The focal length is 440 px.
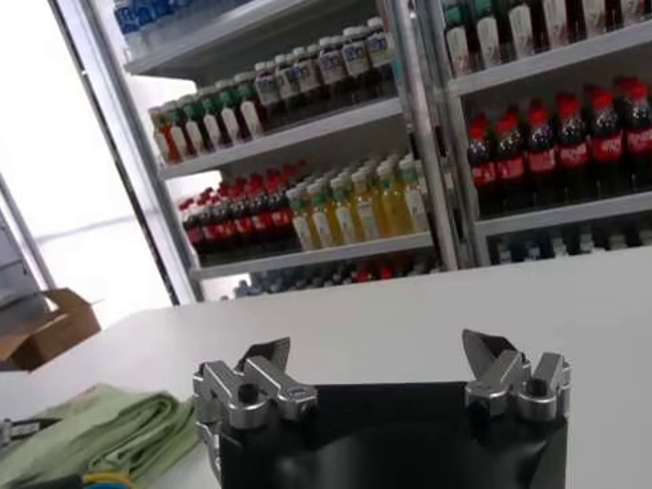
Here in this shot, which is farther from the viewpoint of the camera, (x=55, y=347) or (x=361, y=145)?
(x=55, y=347)

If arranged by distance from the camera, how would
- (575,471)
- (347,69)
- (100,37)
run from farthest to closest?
1. (100,37)
2. (347,69)
3. (575,471)

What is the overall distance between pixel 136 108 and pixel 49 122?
82.6 centimetres

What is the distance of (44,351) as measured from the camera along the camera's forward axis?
235.0 cm

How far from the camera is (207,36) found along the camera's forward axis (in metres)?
1.216

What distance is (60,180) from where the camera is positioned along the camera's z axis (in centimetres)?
254.0

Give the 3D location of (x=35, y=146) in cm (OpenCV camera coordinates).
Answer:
(-158.9, -53.6, 253.7)

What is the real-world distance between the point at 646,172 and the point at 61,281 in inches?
120.48

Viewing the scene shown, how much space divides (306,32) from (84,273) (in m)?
2.133

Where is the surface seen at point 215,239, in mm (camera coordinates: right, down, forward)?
(-346, -15, 1419)

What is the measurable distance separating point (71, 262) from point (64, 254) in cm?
6.0

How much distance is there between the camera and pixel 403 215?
1.152 metres

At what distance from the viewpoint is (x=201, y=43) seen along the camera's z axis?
1.238m

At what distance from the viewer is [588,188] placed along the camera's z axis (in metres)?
0.951

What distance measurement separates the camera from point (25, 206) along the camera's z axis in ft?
8.975

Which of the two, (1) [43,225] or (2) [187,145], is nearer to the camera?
(2) [187,145]

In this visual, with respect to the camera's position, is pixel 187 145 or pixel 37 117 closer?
pixel 187 145

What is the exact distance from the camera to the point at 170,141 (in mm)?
1357

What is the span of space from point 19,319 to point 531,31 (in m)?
2.911

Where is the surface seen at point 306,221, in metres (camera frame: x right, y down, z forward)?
(-0.054, -0.066, 1.260)

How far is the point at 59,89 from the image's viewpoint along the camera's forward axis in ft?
7.614

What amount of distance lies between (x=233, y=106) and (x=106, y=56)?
3.405ft

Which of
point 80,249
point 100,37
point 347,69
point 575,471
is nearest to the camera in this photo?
point 575,471
